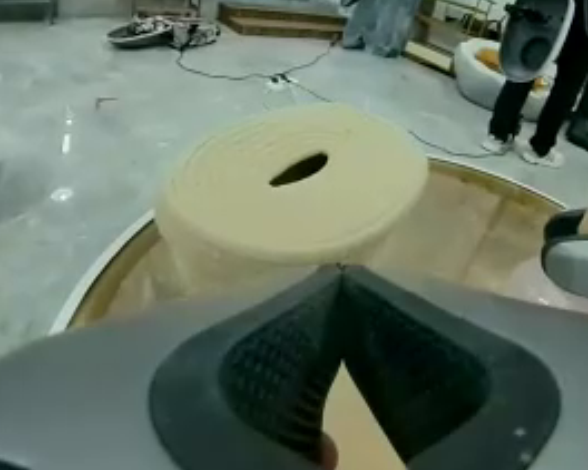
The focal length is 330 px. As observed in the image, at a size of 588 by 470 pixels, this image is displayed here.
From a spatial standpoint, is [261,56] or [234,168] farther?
[261,56]

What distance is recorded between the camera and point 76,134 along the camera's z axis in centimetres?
115.1

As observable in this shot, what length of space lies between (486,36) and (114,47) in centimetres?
333.4

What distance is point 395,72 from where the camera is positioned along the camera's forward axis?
2454 mm

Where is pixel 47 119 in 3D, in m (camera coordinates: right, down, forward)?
(-1.018, -0.387, 1.182)

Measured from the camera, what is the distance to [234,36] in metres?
2.52

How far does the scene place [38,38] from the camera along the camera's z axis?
1.83 meters

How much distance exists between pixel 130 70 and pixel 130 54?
1.037 feet

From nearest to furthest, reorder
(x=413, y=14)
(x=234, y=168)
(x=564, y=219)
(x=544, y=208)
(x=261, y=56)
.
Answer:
(x=564, y=219) < (x=234, y=168) < (x=544, y=208) < (x=261, y=56) < (x=413, y=14)

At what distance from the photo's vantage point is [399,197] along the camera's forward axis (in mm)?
212

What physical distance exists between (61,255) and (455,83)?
115.62 inches

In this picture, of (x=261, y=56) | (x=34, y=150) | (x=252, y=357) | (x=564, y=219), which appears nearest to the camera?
(x=252, y=357)

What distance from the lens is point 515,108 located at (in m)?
1.48

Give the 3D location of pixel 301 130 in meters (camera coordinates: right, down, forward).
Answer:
(0.006, -0.087, 0.276)

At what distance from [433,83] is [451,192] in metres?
2.40

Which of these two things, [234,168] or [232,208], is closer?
[232,208]

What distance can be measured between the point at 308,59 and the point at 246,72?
685 millimetres

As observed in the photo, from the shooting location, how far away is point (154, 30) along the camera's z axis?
1907 mm

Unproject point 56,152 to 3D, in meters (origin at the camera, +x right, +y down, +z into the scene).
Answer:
(-0.836, -0.226, 1.057)

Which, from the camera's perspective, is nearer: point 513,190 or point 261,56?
point 513,190

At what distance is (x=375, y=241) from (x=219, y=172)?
0.11 m

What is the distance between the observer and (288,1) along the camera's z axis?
3415 mm

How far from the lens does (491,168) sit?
4.760 ft
